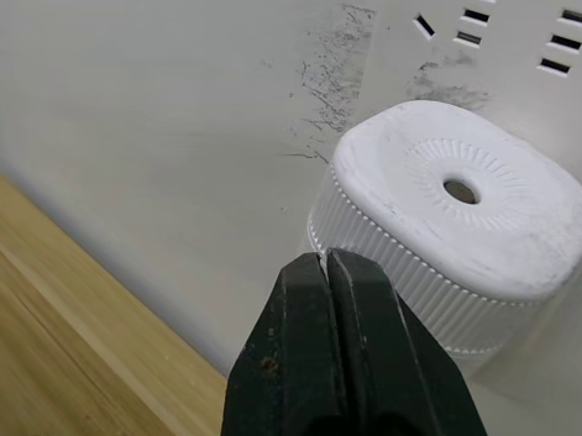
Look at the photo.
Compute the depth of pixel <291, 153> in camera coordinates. 0.24 metres.
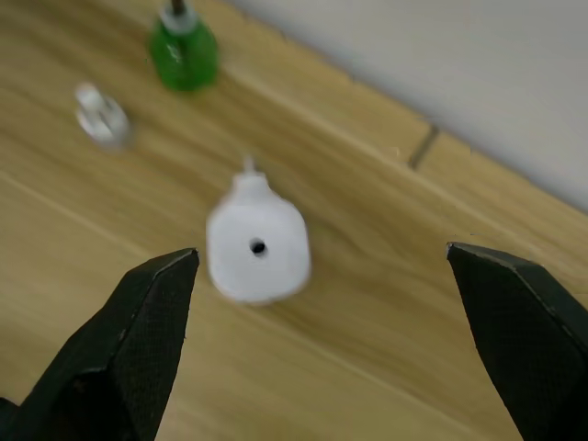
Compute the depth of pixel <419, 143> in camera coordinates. 0.29 metres.
